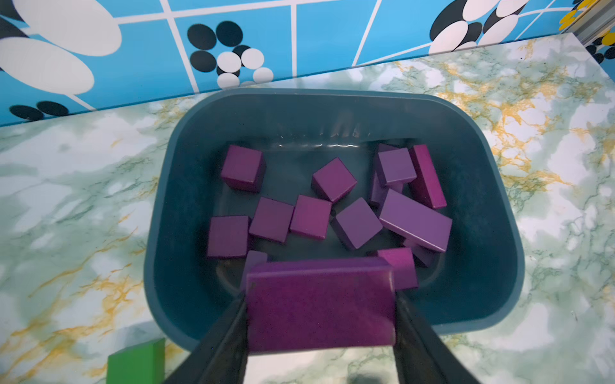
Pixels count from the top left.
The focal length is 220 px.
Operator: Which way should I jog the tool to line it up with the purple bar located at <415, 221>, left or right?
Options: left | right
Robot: right
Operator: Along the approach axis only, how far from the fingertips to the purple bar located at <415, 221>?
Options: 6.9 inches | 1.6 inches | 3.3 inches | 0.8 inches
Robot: 3.3 inches
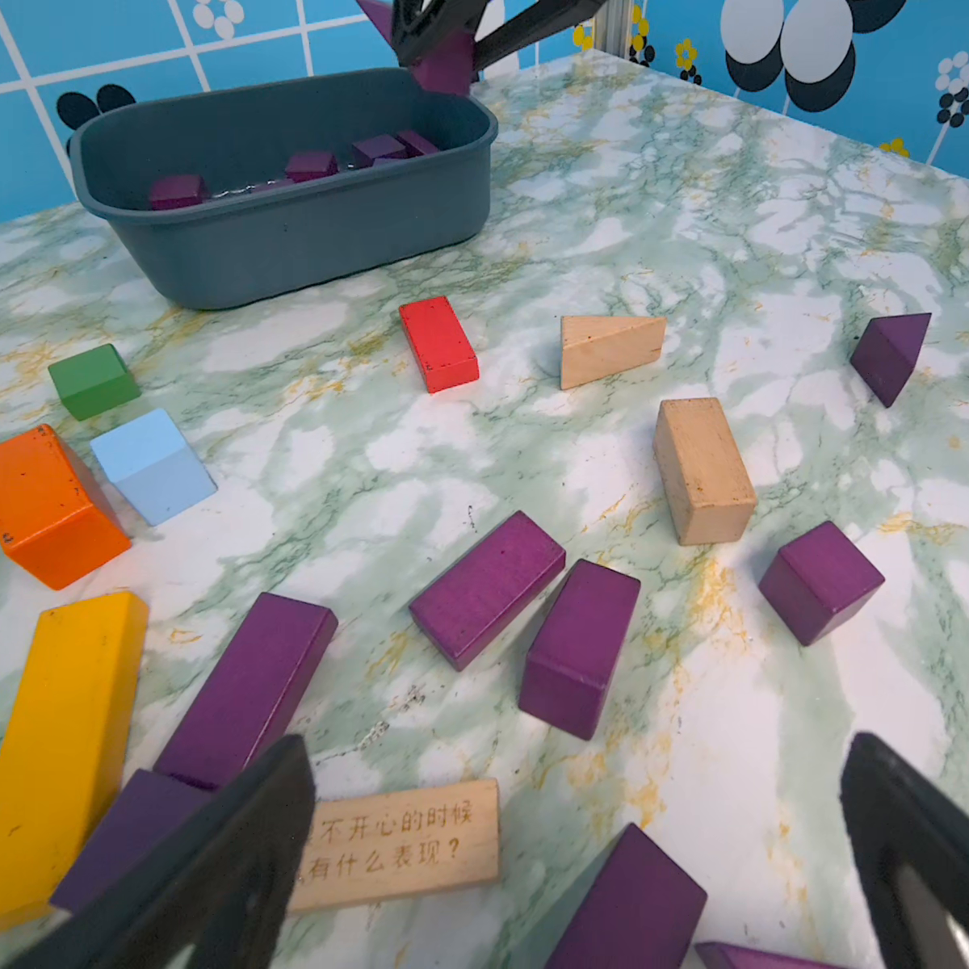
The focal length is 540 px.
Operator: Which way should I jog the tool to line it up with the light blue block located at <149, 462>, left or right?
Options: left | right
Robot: left
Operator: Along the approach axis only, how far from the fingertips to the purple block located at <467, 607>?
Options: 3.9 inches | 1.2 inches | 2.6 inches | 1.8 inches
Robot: 3.9 inches
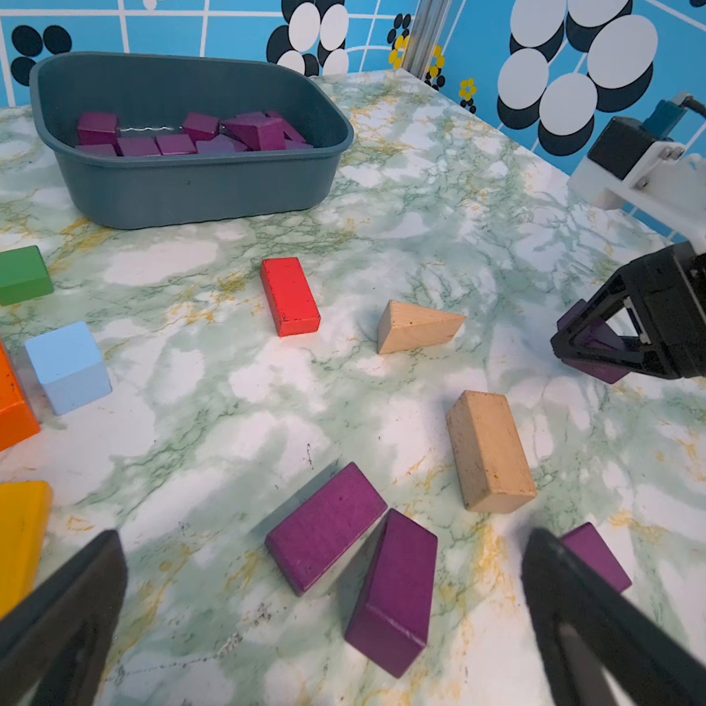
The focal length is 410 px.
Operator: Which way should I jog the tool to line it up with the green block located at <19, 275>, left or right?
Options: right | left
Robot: left
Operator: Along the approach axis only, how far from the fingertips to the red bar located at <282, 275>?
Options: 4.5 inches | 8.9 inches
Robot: 8.9 inches
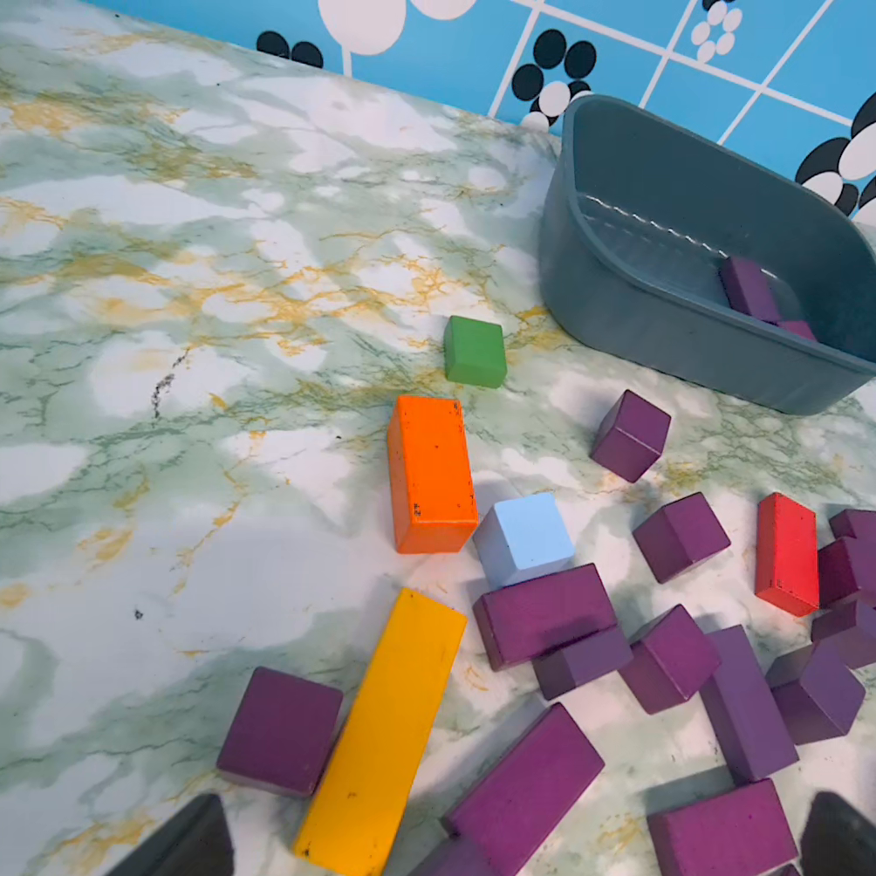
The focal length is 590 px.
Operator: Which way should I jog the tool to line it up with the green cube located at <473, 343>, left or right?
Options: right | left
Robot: left
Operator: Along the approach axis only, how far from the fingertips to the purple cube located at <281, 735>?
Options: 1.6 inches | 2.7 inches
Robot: 2.7 inches
